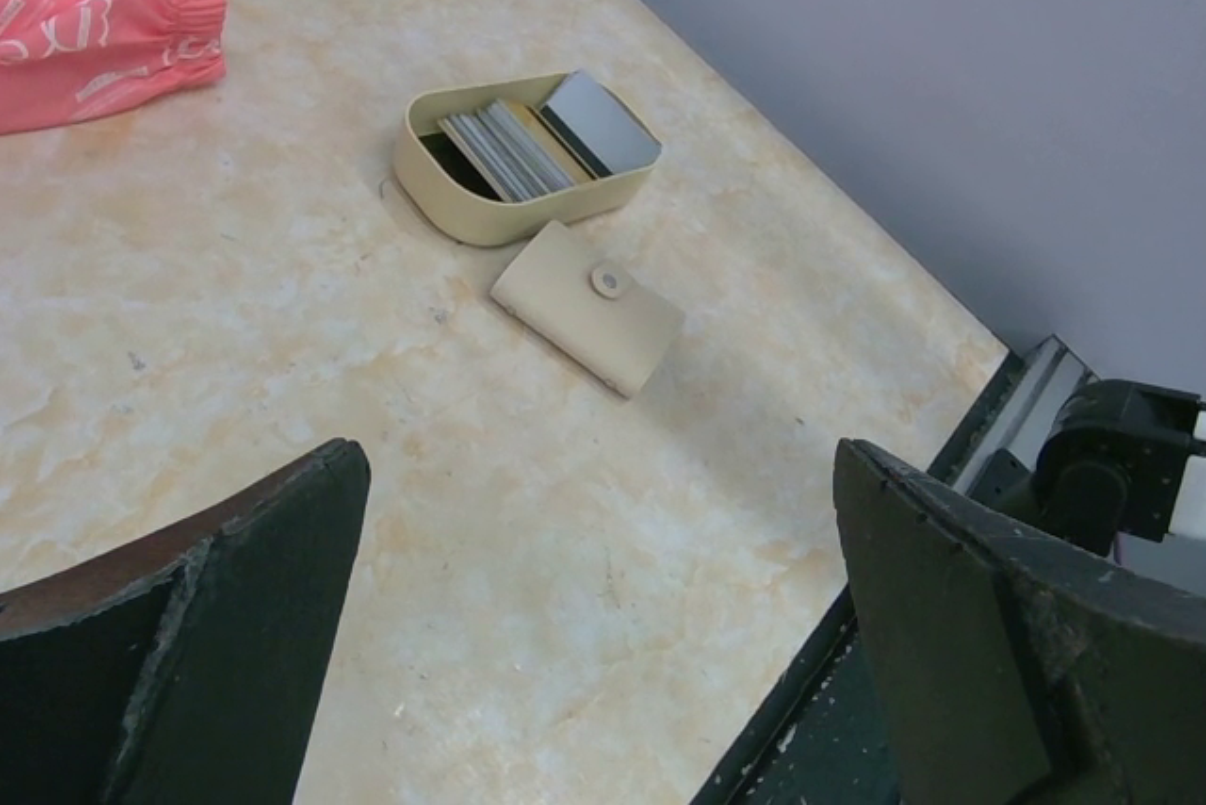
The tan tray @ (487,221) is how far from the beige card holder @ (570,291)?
6.4 centimeters
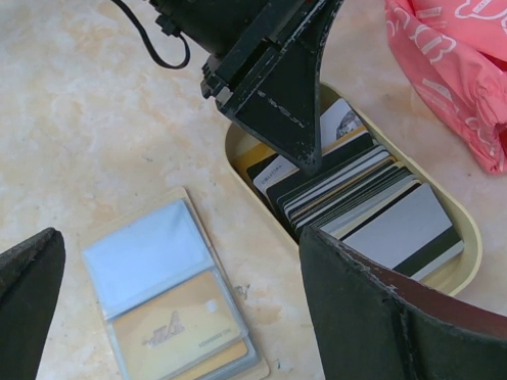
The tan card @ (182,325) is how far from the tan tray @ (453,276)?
18.8 centimeters
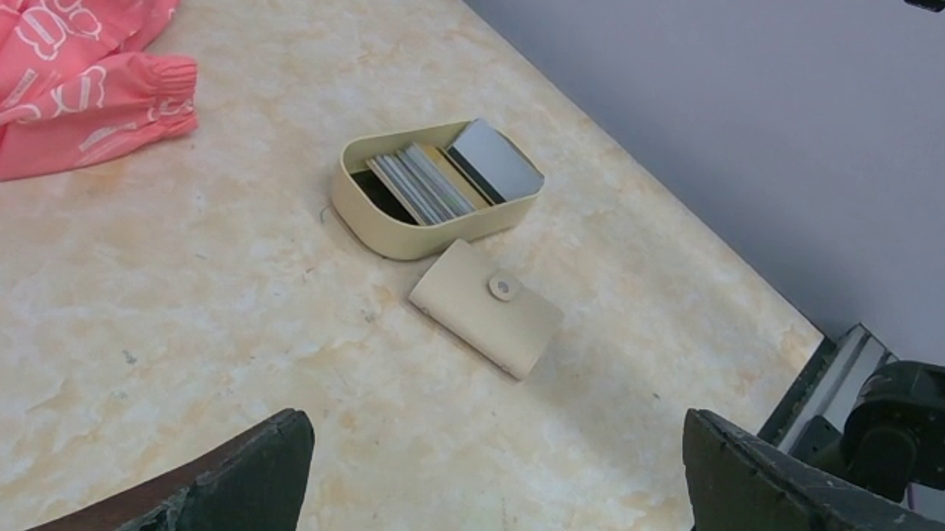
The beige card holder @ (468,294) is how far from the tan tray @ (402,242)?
6.3 centimeters
